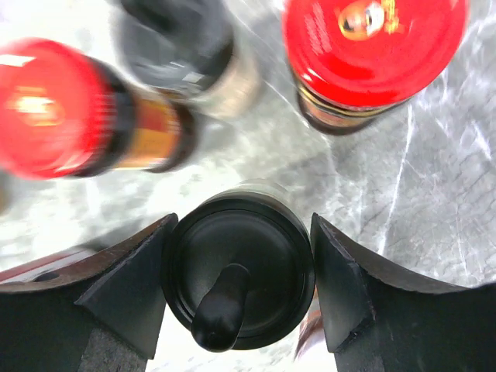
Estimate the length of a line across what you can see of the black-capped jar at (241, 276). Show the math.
True size ~ 6.0 cm
Edges: (204, 202), (274, 342)
Size in the image = sqrt((274 - 204)**2 + (342 - 202)**2) = 157 px
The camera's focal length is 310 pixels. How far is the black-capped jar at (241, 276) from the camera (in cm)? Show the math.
Depth = focal length * true size / size in the image = 310 * 6.0 / 157 = 11.8 cm
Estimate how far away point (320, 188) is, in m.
0.253
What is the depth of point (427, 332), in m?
0.054
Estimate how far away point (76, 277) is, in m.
0.075
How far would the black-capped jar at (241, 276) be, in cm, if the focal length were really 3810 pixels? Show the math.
Depth = focal length * true size / size in the image = 3810 * 6.0 / 157 = 145.6 cm
